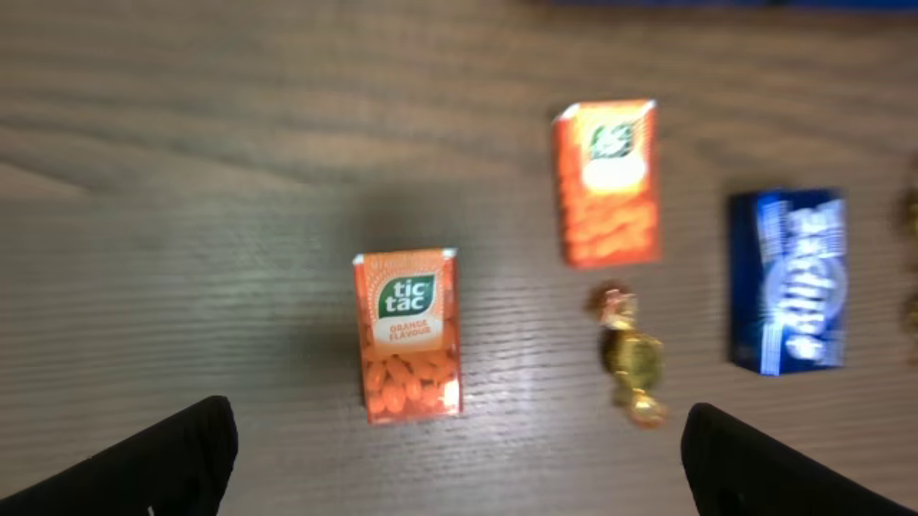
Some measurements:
What's the approach distance from the fingertips to the small orange cardboard candy box at [406, 280] (cm)?
=> 7.7 centimetres
Along the tool's pointing axis, how far past the tip is the blue pack at [789, 263] (cm)?
=> 10.5 centimetres
The small orange cardboard candy box at [406, 280] sits on which side of the fingers, left or right?
=> left
Left or right: which way must the jaws travel to line up with the blue pack at [789, 263]?
=> right
